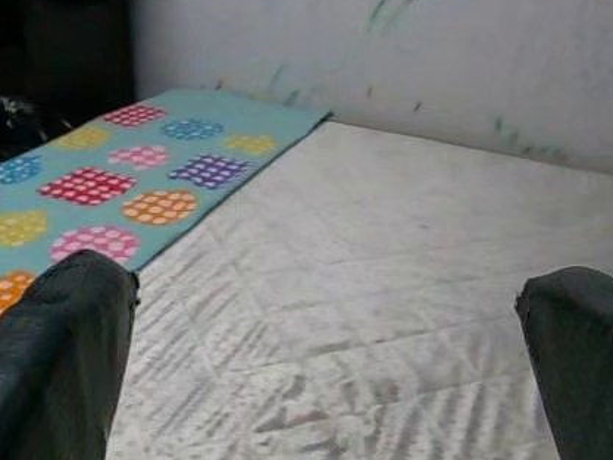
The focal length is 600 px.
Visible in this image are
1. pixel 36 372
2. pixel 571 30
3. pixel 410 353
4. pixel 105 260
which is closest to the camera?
pixel 36 372

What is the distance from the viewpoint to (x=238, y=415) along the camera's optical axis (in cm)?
60.2

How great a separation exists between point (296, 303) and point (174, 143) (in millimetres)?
571

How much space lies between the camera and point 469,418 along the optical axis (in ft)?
2.059

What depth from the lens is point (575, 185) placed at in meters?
1.187

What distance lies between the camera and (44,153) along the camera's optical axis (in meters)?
1.132

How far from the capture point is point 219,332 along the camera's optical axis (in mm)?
713

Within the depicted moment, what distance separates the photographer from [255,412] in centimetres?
60.6

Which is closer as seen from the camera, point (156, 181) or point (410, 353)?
point (410, 353)

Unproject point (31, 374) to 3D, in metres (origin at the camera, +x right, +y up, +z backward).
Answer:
(-0.030, -0.016, -0.063)

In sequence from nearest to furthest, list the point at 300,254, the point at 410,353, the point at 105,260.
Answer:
the point at 105,260 < the point at 410,353 < the point at 300,254

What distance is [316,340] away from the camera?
0.718 meters

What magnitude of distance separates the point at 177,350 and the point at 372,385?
0.735 ft

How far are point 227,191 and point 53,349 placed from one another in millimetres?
987

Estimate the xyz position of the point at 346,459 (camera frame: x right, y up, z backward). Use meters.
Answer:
(0.037, -0.218, -0.566)

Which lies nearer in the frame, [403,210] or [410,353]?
[410,353]

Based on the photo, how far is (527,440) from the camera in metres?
0.608

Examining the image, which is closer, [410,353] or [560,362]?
[560,362]

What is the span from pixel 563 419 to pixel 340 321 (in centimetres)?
66.6

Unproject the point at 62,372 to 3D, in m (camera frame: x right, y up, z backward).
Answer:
(-0.028, -0.017, -0.068)

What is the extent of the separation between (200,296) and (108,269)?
2.301 ft

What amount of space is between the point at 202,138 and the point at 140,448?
0.800 metres

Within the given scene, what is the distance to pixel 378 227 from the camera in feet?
3.218
